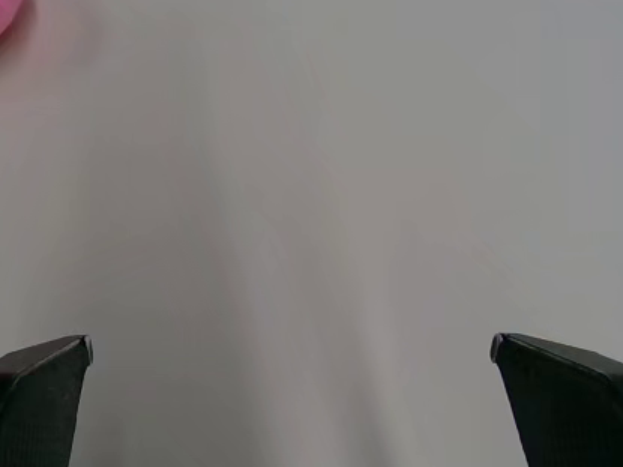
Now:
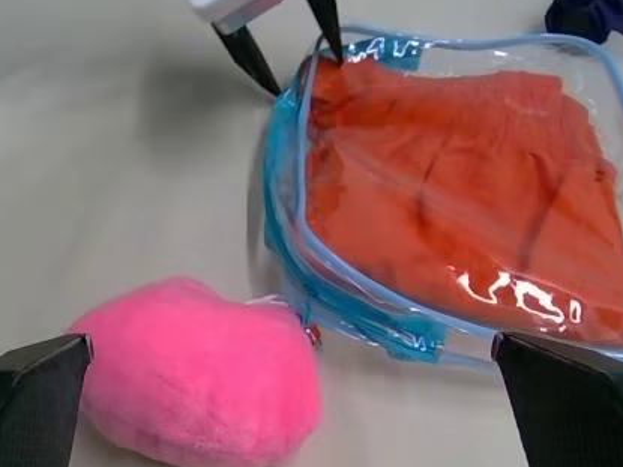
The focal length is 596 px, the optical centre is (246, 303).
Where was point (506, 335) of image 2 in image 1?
on the gripper
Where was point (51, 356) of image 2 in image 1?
on the gripper
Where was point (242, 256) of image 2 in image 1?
out of view
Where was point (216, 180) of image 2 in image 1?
out of view
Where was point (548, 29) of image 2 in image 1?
out of view
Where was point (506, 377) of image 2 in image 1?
on the gripper
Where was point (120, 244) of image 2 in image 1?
out of view
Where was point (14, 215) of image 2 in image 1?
out of view
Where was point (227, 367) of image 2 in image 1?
out of view
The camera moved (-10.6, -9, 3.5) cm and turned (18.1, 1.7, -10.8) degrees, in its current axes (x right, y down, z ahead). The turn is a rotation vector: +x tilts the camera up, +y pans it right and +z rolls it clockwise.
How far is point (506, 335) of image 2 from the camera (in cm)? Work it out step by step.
Match in image 1: it moves with the camera, so can't triangulate
Depth ≈ 10.1 cm
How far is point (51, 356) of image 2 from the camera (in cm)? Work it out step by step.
Match in image 1: it moves with the camera, so can't triangulate
Depth ≈ 8.4 cm
